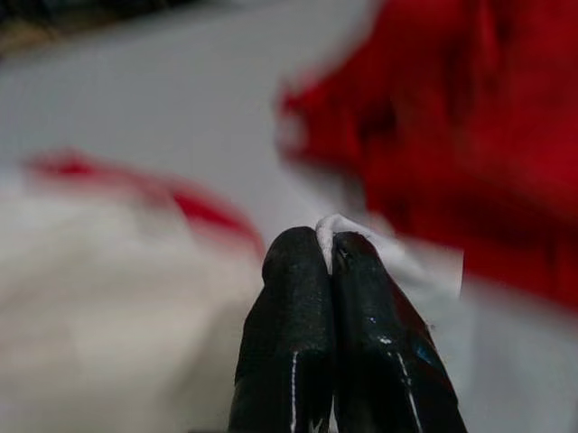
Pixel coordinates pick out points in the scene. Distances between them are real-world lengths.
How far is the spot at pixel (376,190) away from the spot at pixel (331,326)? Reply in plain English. About 18.8 cm apart.
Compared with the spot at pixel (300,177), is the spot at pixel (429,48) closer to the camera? yes
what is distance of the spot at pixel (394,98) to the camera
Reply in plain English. Somewhere near 23.2 cm.
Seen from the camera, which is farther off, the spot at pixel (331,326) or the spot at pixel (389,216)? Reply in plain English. Looks like the spot at pixel (389,216).
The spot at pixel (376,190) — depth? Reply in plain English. The camera is 24.1 cm from the spot at pixel (376,190).
